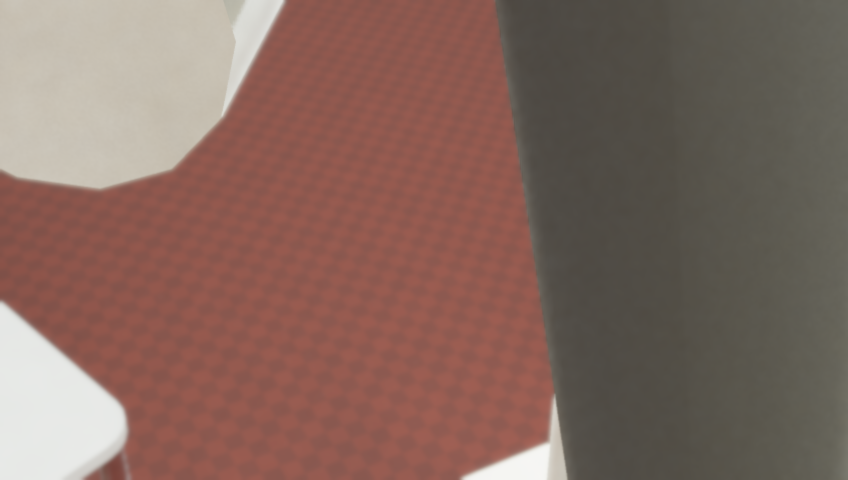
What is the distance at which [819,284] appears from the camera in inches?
7.61

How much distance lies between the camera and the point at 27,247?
202.1 cm

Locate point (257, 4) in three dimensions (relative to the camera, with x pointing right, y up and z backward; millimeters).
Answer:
(-34, 48, -228)

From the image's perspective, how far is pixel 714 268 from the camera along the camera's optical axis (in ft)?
0.61

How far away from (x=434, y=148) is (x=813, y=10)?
214.5 centimetres

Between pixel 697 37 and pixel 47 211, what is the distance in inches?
81.75

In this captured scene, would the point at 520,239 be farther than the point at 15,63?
Yes

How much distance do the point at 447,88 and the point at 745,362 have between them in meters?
2.30

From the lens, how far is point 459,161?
7.441 ft

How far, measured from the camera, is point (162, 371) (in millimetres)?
1807

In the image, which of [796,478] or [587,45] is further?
[796,478]

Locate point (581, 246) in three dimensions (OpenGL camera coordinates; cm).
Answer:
(2.7, -0.1, -19.6)

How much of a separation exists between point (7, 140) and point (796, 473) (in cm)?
17.7

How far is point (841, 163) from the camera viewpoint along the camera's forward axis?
0.588 ft

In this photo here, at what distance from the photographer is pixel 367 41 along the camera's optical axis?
2.61 meters

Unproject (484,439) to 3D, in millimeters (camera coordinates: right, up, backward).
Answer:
(93, -306, -1726)

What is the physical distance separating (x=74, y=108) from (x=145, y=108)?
16 mm

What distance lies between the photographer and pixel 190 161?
2.23 metres

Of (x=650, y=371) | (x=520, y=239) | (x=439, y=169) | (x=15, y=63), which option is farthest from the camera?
(x=439, y=169)

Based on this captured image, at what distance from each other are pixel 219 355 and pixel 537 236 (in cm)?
167.3

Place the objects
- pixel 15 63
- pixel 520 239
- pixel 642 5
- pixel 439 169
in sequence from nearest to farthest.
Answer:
pixel 642 5 < pixel 15 63 < pixel 520 239 < pixel 439 169

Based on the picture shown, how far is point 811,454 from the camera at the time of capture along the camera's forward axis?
0.22m
